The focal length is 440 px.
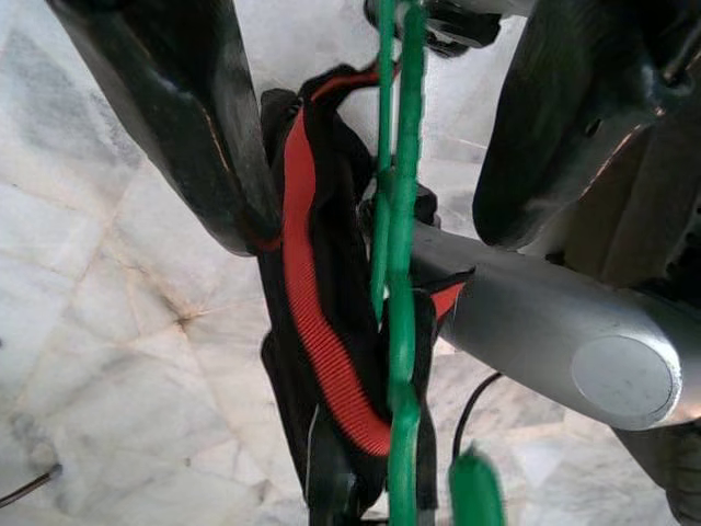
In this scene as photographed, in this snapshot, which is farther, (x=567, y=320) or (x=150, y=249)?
(x=150, y=249)

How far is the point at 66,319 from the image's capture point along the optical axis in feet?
2.956

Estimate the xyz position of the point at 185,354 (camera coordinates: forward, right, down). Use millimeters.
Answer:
(975, -369, 190)

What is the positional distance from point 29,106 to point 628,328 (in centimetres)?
89.1

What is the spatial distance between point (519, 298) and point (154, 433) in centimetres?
105.1

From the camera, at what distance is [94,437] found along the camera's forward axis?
1045 millimetres

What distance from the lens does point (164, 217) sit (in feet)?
2.718

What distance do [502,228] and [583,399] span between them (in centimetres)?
21.9

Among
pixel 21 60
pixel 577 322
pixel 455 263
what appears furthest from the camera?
pixel 21 60

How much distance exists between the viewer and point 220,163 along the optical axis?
0.216 feet

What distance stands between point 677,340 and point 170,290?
2.824 ft

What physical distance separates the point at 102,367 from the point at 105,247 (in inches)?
11.69

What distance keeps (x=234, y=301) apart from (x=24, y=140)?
1.529 ft

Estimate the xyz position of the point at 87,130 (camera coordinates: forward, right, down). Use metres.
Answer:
(0.744, -0.453, -0.239)

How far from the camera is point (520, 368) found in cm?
29.4

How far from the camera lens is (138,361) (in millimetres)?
966

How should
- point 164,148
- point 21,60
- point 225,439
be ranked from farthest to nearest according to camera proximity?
point 225,439 > point 21,60 > point 164,148

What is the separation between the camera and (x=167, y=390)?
1012 millimetres

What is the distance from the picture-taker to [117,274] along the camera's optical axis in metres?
0.870

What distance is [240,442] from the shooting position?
1.127m

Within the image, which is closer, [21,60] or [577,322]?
[577,322]

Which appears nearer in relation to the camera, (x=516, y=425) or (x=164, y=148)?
(x=164, y=148)

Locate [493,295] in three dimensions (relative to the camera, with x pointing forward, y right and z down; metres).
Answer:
(0.300, 0.099, 0.018)
